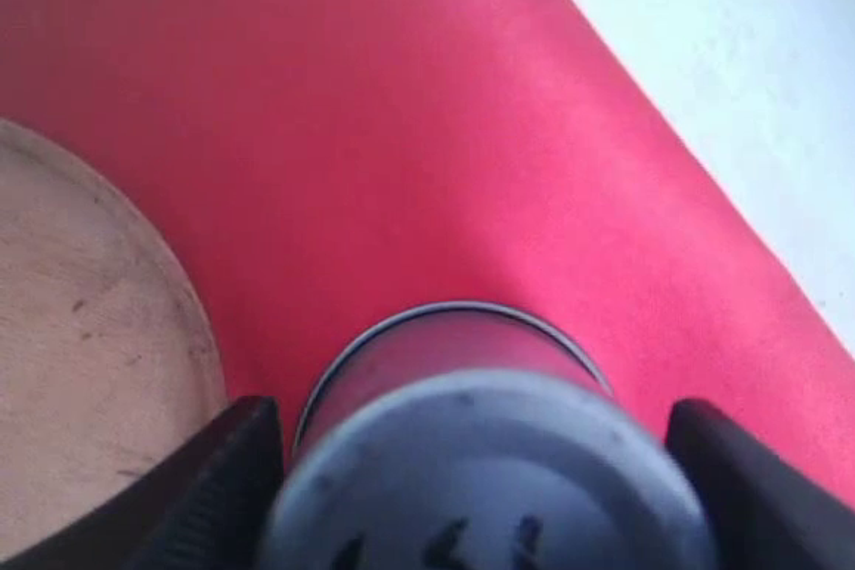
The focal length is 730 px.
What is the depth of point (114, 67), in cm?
16.6
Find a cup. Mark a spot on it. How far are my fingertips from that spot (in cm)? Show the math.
Where the fingertips would meet: at (479, 453), depth ≈ 12.0 cm
Cup: at (473, 485), depth ≈ 8.6 cm
Forward = object depth − fingertip depth = 8.6 − 12.0 = -3.4 cm
Right of the fingertips ≈ -0.1 cm
Down from the fingertips ≈ -0.6 cm
Distance = √(forward² + right² + down²) = √((-3.4)² + (-0.1)² + (-0.6)²) = 3.5 cm
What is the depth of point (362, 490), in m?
0.086
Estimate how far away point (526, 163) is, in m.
0.167
